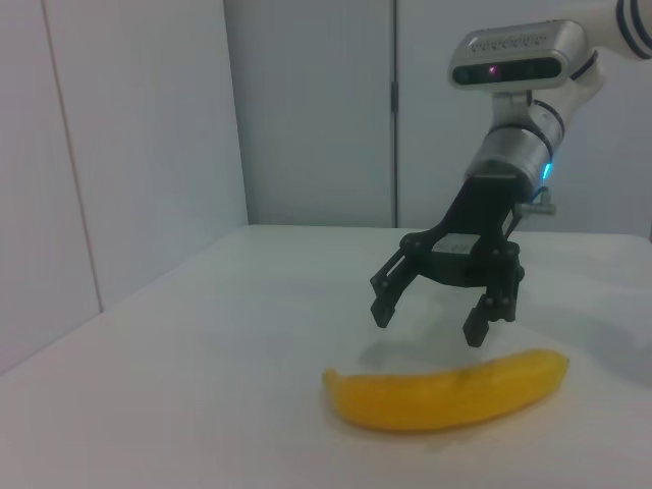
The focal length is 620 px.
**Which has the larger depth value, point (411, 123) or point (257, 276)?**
Point (411, 123).

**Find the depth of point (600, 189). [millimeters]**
818 millimeters.

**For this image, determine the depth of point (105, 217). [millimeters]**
660 millimeters.

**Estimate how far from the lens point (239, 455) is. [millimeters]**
410 millimeters.

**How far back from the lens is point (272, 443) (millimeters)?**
420 millimeters.

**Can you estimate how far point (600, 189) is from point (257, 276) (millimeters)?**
461 millimeters.

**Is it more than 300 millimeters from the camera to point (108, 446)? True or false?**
True.

